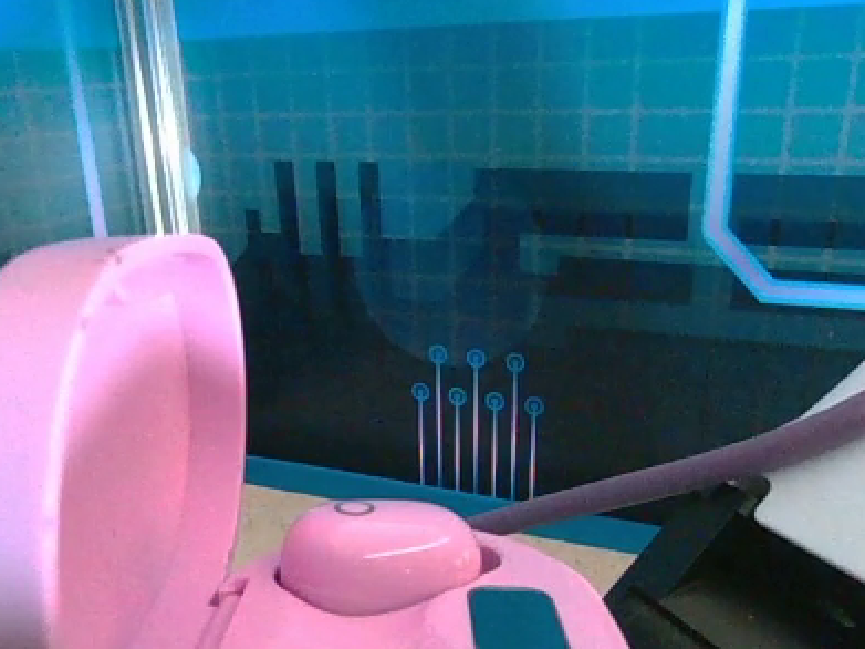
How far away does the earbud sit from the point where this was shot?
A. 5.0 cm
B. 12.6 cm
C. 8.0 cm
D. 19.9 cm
C
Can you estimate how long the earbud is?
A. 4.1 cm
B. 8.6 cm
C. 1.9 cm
C
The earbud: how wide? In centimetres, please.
1.1 cm
